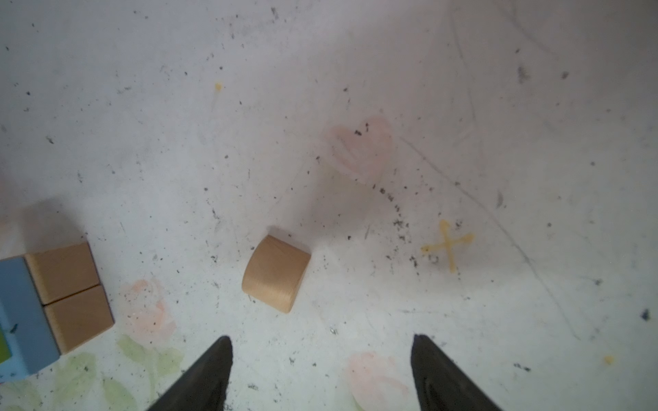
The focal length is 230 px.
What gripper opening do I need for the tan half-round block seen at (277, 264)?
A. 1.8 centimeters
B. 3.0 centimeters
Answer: B
